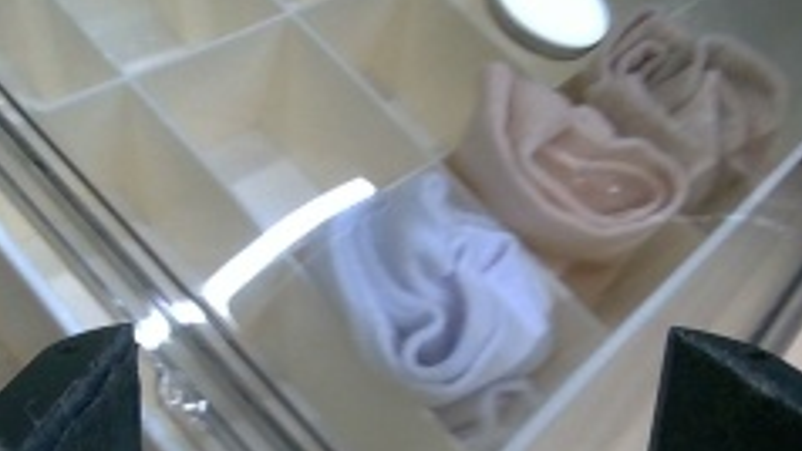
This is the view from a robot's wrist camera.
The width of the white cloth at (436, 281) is 5 centimeters.
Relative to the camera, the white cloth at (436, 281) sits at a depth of 16 centimeters.
